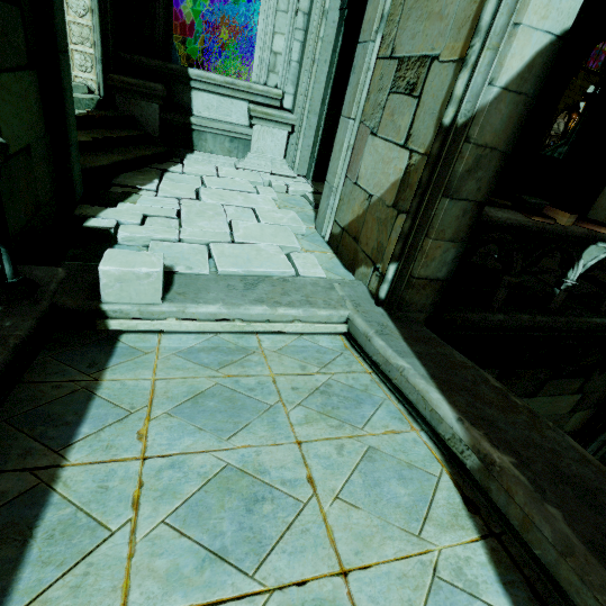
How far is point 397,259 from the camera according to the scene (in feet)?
12.1

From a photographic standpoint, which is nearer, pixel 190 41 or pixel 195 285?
pixel 195 285

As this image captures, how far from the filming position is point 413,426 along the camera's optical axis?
2.66 metres

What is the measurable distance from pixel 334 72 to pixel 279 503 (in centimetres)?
767

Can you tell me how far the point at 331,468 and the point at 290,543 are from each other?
0.53 meters

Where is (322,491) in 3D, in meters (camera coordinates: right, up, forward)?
(0.11, -1.06, 2.02)

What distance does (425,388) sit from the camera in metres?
2.59

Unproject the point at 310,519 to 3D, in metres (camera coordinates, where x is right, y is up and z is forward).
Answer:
(0.04, -1.12, 1.86)

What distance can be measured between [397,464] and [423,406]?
0.47 metres

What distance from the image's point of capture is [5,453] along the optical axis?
6.33 ft

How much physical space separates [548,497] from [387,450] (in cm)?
90

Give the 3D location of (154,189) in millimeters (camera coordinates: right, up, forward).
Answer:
(-2266, 1735, 5548)

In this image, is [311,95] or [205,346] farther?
[311,95]

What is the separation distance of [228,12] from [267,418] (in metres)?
15.9

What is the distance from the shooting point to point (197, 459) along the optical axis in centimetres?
209

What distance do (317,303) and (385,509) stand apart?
217 centimetres

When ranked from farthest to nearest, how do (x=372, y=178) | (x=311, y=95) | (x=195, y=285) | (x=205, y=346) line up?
1. (x=311, y=95)
2. (x=372, y=178)
3. (x=195, y=285)
4. (x=205, y=346)

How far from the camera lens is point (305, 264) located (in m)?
4.48

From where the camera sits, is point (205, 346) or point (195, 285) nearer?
point (205, 346)

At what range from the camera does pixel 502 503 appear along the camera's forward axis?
191 cm

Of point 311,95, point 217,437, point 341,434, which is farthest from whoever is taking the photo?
point 311,95

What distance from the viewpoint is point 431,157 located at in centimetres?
319

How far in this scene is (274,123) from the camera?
299 inches
